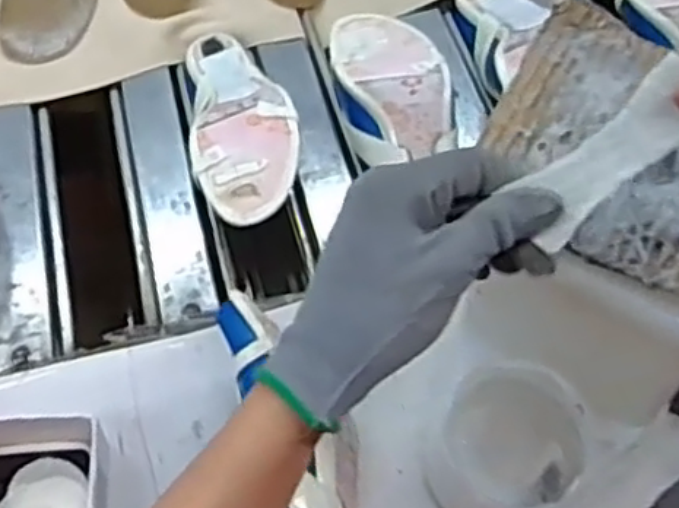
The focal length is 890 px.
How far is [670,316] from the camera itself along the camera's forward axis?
1.634 ft

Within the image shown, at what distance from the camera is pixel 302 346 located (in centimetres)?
37.2

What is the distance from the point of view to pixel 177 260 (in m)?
0.715

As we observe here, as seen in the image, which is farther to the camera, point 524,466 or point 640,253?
point 524,466

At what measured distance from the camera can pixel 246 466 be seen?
1.217ft

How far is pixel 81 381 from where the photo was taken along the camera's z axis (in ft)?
2.081

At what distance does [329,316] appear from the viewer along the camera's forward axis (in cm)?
37.0

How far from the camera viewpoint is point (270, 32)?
83.3cm

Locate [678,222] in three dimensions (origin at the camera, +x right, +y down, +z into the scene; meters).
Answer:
(0.177, -0.018, 0.489)

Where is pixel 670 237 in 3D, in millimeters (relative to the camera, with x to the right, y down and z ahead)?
(173, -11, 488)

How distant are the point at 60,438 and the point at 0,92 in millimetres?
362

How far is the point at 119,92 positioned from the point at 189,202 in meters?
0.148

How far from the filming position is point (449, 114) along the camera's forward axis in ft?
2.376

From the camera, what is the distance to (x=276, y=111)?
0.709m

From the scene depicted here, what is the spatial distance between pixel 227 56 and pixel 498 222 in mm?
478

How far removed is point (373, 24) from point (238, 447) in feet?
1.614

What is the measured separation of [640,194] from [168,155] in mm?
408

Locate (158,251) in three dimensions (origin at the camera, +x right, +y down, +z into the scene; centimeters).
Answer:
(-14.8, -0.3, 71.9)

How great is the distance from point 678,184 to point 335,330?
240mm

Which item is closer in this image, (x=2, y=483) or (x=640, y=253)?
(x=640, y=253)
